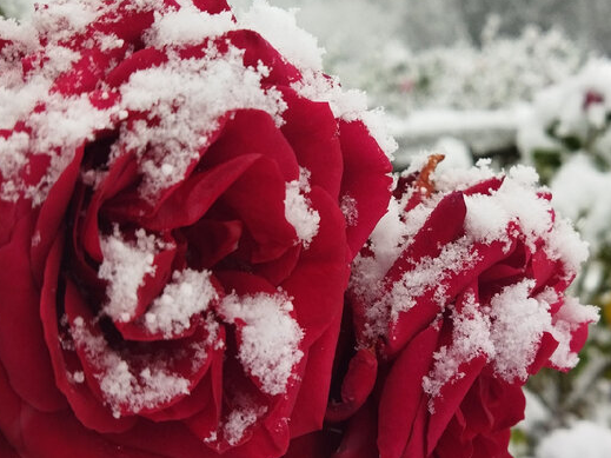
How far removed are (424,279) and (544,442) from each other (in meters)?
1.11

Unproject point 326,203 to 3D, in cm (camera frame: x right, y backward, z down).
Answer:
(1, -29, -1)

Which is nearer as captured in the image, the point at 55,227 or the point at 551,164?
the point at 55,227

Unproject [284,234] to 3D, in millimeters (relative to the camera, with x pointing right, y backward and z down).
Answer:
(-7, -282, 2)

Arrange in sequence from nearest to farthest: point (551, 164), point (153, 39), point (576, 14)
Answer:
point (153, 39)
point (551, 164)
point (576, 14)

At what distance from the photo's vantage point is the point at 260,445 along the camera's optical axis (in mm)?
281

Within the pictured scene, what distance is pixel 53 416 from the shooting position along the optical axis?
0.27 metres

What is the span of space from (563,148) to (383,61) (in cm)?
523

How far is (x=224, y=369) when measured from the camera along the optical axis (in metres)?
0.29

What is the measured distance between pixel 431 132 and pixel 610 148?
3.02ft

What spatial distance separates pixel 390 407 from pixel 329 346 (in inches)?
1.4

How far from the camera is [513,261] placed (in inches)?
13.0

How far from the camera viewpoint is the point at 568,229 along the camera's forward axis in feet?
1.20

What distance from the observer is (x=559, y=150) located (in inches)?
60.0

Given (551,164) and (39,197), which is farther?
(551,164)

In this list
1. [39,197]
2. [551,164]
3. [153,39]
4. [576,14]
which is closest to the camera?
[39,197]

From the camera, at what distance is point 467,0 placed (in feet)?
57.7

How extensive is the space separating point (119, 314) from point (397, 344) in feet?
0.36

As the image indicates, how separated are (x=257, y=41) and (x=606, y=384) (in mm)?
1994

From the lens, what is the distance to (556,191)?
51.7 inches

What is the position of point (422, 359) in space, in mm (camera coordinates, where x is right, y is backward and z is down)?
(46, -304, 52)

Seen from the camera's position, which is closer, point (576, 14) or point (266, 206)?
point (266, 206)

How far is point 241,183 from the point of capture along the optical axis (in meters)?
0.28
